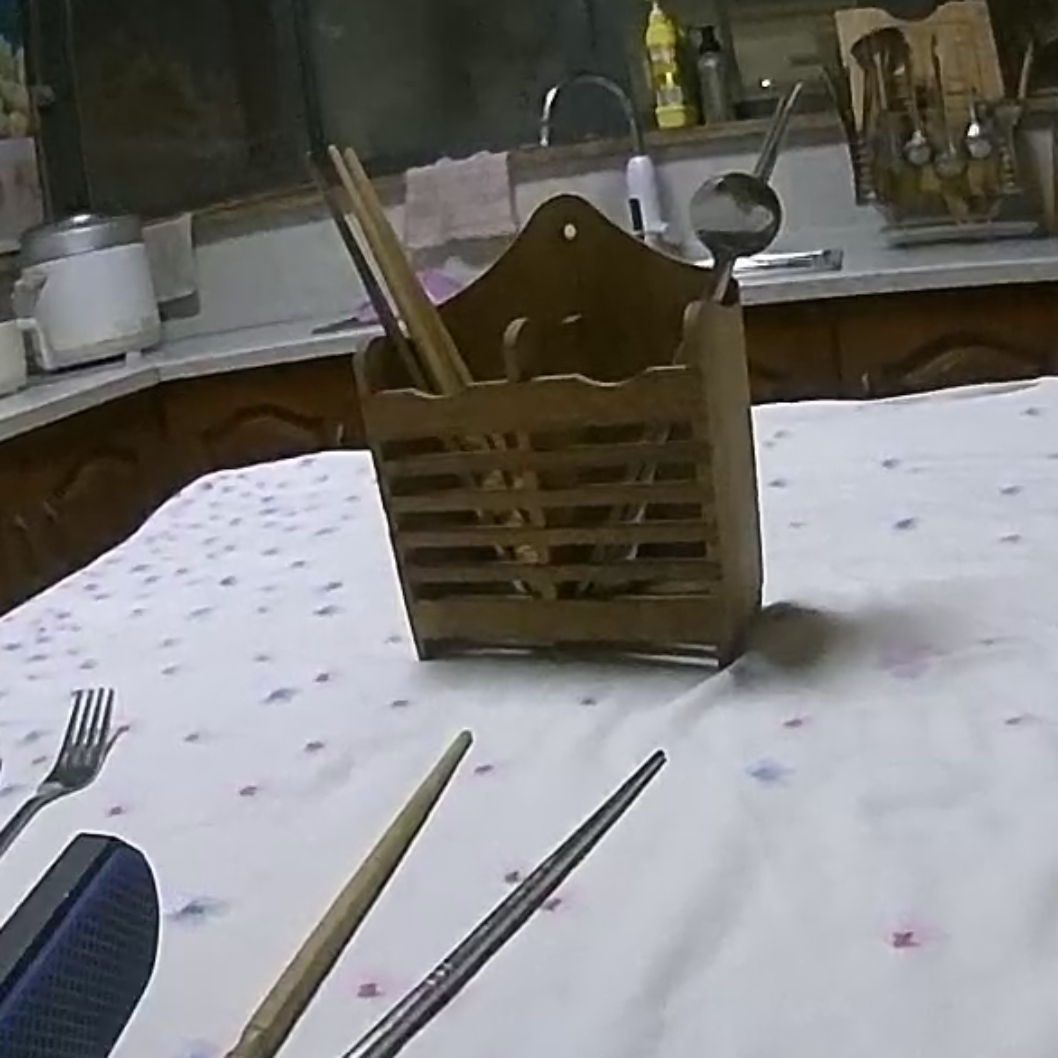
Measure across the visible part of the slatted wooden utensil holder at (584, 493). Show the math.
Real span ≈ 18.7 cm
Opposite edges: (536, 210), (576, 647)
Span in the image = √((576 - 536)² + (647 - 210)²) = 439 px
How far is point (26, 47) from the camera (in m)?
2.220
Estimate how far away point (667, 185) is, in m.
1.944
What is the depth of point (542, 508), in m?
0.434
